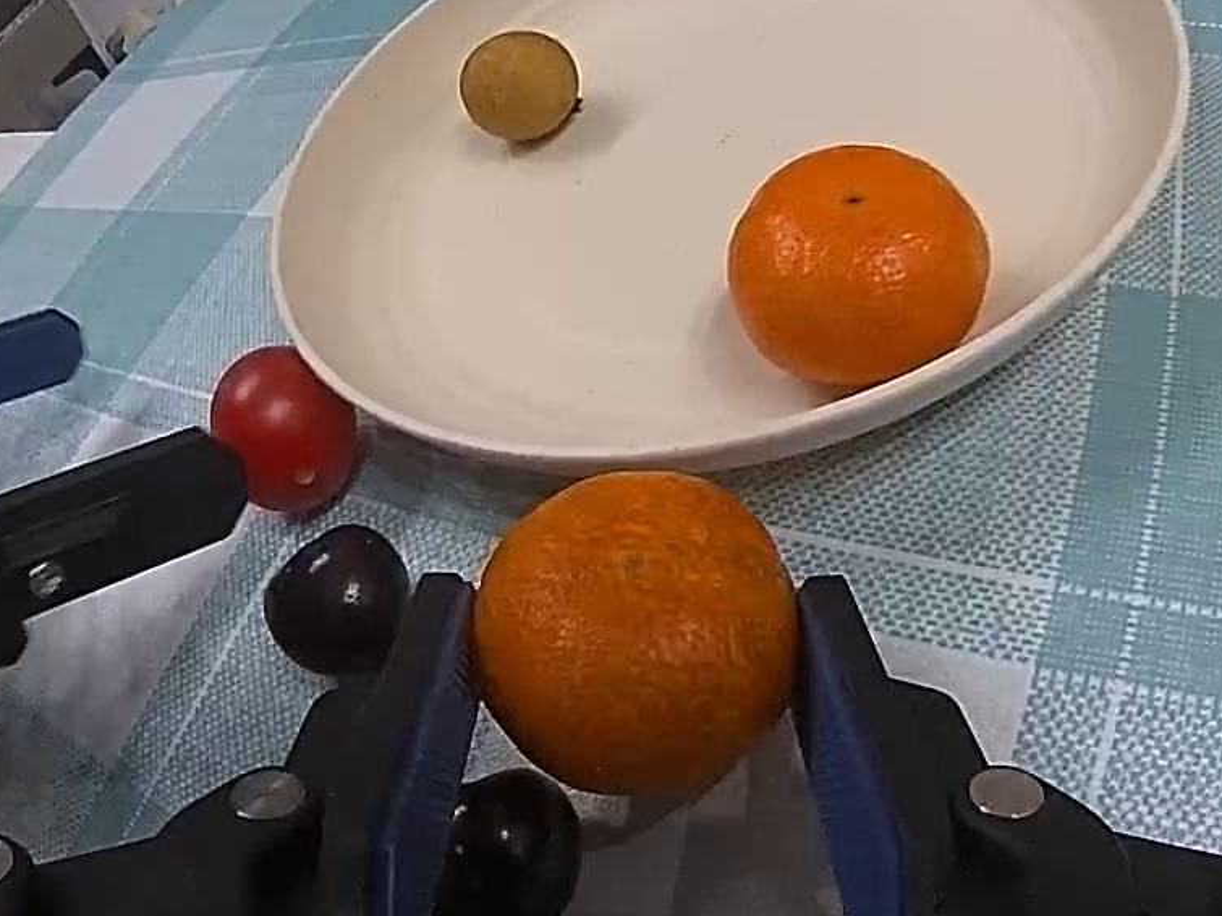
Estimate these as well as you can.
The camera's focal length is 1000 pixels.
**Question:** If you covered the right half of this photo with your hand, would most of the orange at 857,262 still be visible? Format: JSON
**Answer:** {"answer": "no"}

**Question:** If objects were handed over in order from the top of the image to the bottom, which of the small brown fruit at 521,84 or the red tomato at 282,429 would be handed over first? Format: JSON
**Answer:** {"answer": "the small brown fruit"}

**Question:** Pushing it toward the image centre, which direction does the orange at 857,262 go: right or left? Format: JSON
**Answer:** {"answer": "left"}

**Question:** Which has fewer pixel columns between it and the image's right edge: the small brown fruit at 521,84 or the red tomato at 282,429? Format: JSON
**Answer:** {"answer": "the small brown fruit"}

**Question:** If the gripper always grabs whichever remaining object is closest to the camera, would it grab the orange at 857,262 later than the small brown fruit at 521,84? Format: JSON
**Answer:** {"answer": "no"}

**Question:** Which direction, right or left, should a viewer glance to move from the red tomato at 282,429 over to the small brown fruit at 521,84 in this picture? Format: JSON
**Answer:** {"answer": "right"}

